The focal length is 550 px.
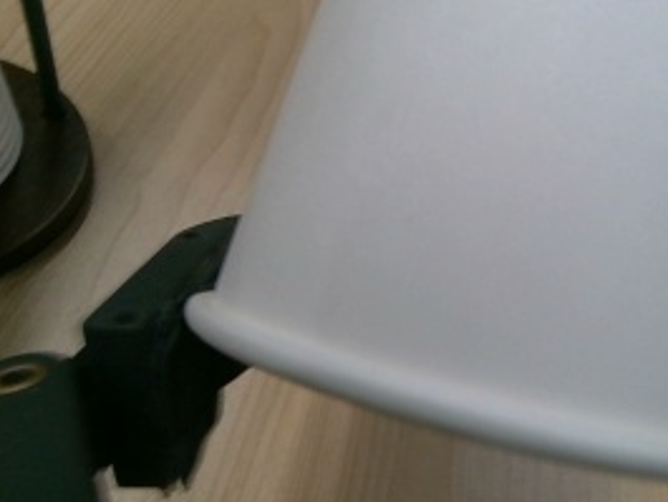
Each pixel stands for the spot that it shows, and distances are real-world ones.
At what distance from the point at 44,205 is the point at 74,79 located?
0.08 metres

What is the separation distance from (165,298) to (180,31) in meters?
0.25

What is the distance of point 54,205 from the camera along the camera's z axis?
0.20 m

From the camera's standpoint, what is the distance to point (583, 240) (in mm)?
54

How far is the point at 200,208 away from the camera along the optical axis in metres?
0.23

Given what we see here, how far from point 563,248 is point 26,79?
24.1cm

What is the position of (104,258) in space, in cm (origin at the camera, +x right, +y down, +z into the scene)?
(-8.2, 0.3, 20.7)

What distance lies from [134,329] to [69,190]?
164 mm

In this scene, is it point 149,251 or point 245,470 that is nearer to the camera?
point 245,470

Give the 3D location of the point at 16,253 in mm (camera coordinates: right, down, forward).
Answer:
(-105, 1, 194)

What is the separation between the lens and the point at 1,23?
0.864 ft

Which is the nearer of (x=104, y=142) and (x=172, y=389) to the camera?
(x=172, y=389)

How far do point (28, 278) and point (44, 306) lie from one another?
0.48 inches

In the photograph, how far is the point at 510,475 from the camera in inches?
7.39

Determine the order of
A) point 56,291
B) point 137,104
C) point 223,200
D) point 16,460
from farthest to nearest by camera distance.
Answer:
point 137,104
point 223,200
point 56,291
point 16,460

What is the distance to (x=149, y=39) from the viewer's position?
0.907 feet

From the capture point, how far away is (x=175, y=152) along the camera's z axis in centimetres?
24.0

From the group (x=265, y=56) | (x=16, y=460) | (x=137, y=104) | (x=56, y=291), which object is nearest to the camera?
(x=16, y=460)

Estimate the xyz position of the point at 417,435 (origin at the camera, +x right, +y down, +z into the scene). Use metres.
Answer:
(0.029, 0.064, 0.190)

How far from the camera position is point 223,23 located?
294mm

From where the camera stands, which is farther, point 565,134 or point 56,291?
point 56,291

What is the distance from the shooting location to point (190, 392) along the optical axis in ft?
0.24

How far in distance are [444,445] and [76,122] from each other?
0.613ft
